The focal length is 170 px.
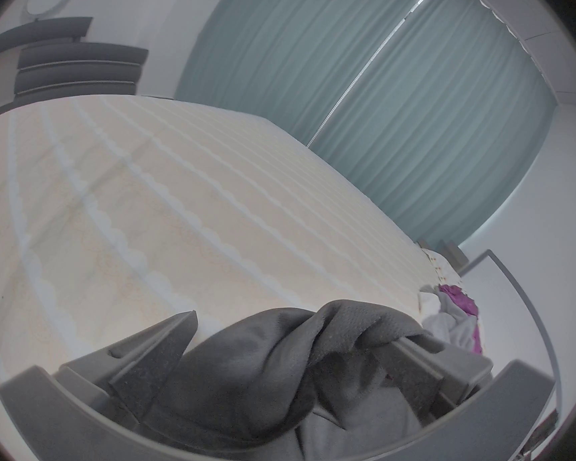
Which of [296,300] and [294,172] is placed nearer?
[296,300]

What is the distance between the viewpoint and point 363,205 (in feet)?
2.639

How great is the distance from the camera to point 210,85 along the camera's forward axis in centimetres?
127.1

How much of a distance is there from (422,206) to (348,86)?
3.724 ft

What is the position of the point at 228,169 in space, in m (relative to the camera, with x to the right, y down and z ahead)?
(-0.109, -0.111, 0.296)

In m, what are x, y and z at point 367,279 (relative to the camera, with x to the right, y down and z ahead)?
(0.158, 0.095, 0.321)

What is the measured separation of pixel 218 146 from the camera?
1.115ft

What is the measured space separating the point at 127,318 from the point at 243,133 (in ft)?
1.926

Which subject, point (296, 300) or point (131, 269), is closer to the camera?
point (131, 269)

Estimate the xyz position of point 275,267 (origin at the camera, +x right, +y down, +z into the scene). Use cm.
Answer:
(-1.5, 4.4, 20.5)

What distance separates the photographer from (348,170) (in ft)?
4.400

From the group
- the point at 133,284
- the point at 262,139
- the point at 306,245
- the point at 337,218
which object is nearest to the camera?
the point at 133,284

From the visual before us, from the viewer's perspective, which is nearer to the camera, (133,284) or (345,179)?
(133,284)

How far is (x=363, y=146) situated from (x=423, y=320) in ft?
4.155

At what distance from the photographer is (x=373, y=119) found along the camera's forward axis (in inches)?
43.40

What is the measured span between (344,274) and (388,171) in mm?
1312

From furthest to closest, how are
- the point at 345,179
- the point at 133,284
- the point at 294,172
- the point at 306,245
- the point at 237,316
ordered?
the point at 345,179 > the point at 294,172 > the point at 306,245 > the point at 237,316 > the point at 133,284

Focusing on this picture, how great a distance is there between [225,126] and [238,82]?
124.4 centimetres

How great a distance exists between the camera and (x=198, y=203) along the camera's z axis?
0.656 feet

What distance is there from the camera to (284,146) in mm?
708

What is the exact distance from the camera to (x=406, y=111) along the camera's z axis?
99.8 centimetres

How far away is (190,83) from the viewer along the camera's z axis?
1293mm
